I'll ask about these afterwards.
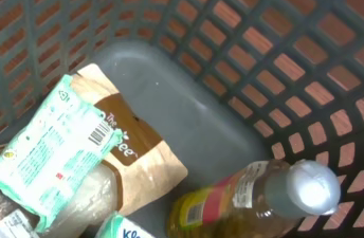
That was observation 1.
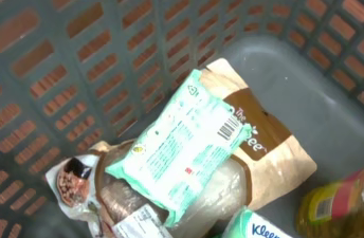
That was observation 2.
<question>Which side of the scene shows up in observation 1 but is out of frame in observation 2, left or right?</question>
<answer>Right</answer>
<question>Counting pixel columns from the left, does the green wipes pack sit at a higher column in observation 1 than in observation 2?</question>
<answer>No</answer>
